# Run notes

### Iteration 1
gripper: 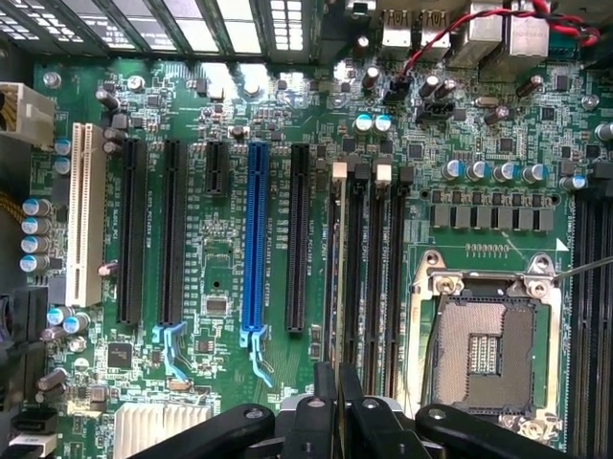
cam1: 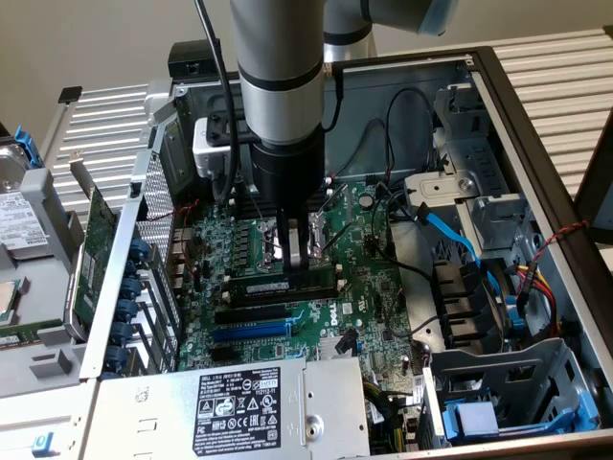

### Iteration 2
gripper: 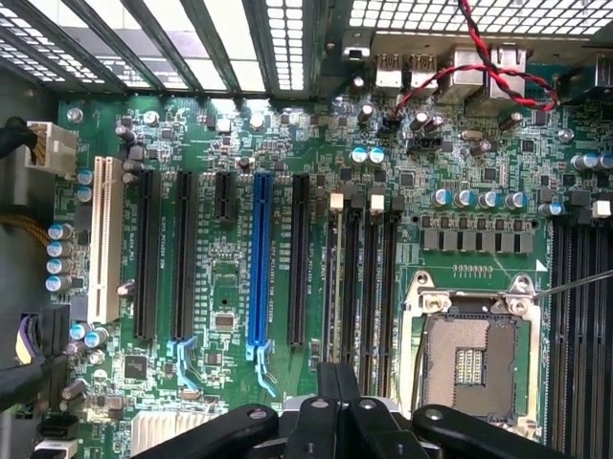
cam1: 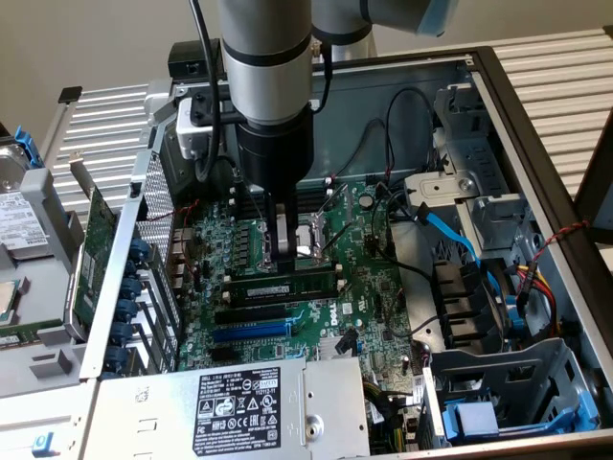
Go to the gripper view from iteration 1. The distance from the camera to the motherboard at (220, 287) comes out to 18.8 centimeters.
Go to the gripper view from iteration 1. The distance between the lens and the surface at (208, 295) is 18.8 centimeters.
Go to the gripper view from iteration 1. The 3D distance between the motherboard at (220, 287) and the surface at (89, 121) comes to 10.7 centimeters.
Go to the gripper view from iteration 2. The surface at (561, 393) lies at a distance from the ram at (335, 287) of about 13.8 centimeters.
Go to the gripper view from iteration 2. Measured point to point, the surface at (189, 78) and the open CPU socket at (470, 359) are 20.9 centimeters apart.
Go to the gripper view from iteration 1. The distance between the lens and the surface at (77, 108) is 18.7 centimeters.
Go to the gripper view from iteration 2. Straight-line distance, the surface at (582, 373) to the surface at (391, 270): 11.9 centimeters.
